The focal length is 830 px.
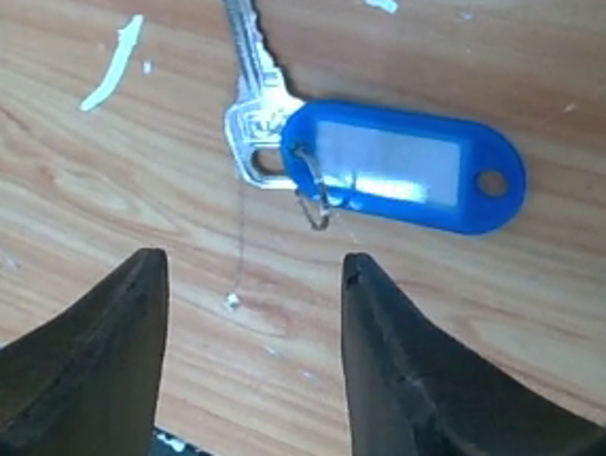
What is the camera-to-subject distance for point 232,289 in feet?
0.658

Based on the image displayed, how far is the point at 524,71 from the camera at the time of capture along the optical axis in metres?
0.139

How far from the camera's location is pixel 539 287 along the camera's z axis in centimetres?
15.7

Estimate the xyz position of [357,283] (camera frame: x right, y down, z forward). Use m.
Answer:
(0.008, 0.008, 0.130)

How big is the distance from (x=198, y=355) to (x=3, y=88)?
0.283 feet

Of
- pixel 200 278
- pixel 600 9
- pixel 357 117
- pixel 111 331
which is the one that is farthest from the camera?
pixel 200 278

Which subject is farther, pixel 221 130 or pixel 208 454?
pixel 208 454

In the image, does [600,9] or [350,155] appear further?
[350,155]

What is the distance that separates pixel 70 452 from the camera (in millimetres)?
84

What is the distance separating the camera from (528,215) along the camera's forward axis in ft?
0.495

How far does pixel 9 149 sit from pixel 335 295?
0.333ft

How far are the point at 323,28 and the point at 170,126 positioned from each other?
4.9 centimetres

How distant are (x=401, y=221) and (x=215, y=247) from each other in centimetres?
5.1

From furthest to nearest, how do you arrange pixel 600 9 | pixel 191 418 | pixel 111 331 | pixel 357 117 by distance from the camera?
pixel 191 418
pixel 357 117
pixel 600 9
pixel 111 331

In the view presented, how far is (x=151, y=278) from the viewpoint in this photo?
13.1cm

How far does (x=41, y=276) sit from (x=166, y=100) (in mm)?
84

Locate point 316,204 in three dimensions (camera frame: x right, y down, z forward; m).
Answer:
(0.003, -0.005, 0.174)

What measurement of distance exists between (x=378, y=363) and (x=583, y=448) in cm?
5.7

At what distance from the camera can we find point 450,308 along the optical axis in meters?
0.170

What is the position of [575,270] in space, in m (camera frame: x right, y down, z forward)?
(0.049, 0.008, 0.151)

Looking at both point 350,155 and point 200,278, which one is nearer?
point 350,155

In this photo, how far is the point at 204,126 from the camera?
0.595ft

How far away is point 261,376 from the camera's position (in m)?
0.209
